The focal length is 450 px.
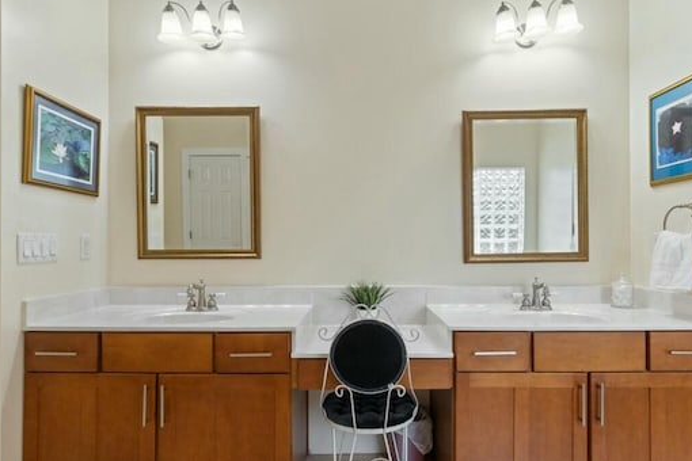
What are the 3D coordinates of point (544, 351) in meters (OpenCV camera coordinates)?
(0.86, 0.52, 1.90)

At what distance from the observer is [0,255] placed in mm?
1769

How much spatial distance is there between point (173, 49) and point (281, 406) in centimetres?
202

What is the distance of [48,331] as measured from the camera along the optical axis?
191 cm

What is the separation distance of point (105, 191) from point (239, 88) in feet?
3.11

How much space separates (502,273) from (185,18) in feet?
7.56

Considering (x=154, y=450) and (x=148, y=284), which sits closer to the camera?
(x=154, y=450)

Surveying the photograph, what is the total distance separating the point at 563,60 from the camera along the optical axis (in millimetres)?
2532

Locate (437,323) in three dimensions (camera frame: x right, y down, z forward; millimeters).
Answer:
(450, 457, 2176)

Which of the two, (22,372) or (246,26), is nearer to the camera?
(22,372)

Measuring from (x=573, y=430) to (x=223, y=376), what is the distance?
1.52m

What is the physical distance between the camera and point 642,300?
237cm

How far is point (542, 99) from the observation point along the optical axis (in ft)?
8.30

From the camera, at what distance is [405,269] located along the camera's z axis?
8.27 feet

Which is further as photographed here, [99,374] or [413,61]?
[413,61]

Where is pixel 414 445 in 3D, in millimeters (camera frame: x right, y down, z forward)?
(358, 1121, 2290)

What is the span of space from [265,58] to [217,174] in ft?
2.31

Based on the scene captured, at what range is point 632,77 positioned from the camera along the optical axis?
98.0 inches

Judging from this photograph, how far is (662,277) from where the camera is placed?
2.02 meters

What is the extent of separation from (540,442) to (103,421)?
1.87m

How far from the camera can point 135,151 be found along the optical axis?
2560mm
